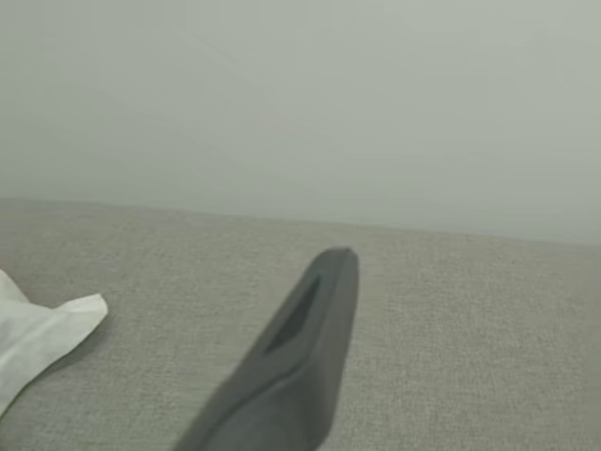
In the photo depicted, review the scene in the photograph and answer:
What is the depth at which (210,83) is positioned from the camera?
610mm

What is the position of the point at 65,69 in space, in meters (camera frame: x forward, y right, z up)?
(0.624, -0.196, 0.136)

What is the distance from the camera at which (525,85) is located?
56.5cm

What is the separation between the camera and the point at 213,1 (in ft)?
1.89

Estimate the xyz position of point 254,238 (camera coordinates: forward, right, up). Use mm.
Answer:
(456, -30, -9)

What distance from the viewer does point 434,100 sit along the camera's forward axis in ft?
1.92

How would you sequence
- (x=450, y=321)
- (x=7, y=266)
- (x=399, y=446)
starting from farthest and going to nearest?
(x=7, y=266) → (x=450, y=321) → (x=399, y=446)

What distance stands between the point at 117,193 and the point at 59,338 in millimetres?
359

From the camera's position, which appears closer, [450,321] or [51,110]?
[450,321]

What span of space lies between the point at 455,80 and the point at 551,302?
0.885 ft

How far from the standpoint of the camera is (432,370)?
0.32 meters

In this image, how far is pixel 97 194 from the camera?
67.4 centimetres

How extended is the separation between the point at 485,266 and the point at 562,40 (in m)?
0.26

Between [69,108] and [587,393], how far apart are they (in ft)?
1.70

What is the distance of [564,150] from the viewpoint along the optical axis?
0.59 metres

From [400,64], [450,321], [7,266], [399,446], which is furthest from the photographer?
[400,64]

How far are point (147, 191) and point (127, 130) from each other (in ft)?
0.20

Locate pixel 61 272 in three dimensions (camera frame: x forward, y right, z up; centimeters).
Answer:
(41.4, -13.1, -2.7)

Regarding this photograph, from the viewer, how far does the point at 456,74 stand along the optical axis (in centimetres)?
57.1

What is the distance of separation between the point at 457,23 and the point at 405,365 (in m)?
0.35

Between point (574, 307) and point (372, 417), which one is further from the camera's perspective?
point (574, 307)

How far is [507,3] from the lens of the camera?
536 mm
